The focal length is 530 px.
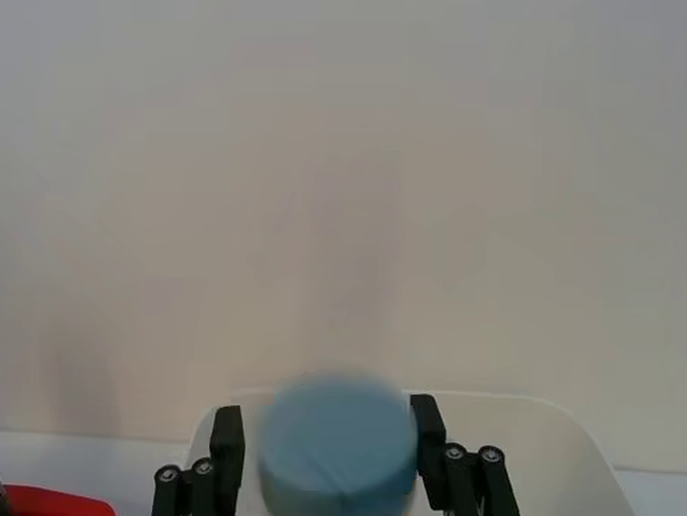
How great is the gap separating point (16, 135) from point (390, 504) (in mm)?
252

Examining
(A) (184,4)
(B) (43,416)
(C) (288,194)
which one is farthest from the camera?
(B) (43,416)

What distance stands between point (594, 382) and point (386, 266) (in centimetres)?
15.8

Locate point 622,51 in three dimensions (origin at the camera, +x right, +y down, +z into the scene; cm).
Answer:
(12.0, -8.9, 23.2)

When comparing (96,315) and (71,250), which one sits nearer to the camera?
(71,250)

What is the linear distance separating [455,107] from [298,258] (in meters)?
0.115

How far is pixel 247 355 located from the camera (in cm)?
33.5

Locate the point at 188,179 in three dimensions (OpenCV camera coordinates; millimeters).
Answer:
(-81, -41, 270)

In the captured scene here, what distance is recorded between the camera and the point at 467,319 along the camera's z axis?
0.314 m

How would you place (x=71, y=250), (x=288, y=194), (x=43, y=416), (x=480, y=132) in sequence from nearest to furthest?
(x=480, y=132) < (x=288, y=194) < (x=71, y=250) < (x=43, y=416)

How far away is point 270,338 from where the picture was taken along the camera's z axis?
1.071 feet

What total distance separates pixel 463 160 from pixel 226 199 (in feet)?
0.404

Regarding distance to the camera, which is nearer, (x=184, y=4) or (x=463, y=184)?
(x=184, y=4)

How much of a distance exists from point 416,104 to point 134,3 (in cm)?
13.5

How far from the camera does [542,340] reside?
32.1 centimetres

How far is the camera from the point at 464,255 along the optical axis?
290mm

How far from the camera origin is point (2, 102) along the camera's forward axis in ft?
0.820

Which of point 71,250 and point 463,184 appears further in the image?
point 71,250

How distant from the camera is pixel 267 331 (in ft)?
1.063

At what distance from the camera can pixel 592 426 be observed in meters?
0.361

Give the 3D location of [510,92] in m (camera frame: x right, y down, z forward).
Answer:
(0.076, -0.075, 0.242)

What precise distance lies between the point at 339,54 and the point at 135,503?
311mm

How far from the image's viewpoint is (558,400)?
0.349 meters
